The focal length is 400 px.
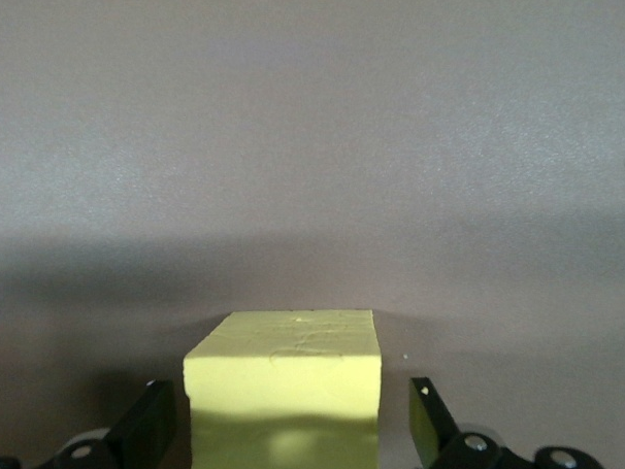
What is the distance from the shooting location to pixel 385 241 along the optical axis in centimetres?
17.6

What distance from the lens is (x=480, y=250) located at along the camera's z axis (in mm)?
173

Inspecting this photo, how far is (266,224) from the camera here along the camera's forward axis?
180 mm

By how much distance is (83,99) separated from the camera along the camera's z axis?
0.182m

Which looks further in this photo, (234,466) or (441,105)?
(441,105)

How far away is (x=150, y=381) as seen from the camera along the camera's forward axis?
188 millimetres

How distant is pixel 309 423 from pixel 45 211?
0.514ft

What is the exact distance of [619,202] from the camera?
0.167m

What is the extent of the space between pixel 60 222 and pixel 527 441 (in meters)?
0.237

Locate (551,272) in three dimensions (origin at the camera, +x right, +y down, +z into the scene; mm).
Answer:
(104, 17, 171)

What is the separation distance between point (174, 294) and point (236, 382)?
0.259 feet

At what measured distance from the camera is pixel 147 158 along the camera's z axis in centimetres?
18.2

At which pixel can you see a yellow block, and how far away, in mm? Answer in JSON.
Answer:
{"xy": [283, 380], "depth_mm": 118}

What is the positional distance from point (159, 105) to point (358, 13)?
9.6 cm

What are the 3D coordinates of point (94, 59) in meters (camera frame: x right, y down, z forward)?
(-0.098, -0.079, 0.181)

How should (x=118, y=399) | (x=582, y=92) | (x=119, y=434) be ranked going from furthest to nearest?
(x=118, y=399), (x=582, y=92), (x=119, y=434)

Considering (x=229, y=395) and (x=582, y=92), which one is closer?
(x=229, y=395)

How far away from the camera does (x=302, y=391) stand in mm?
118
